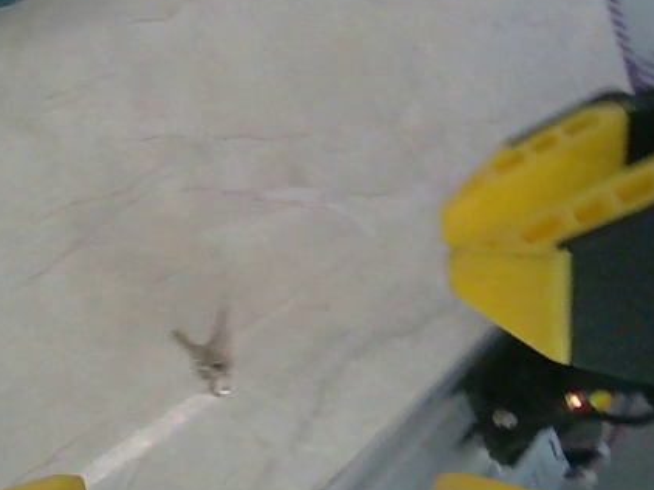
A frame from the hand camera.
pixel (616,434) to pixel (616,245) depth separation = 348 mm.
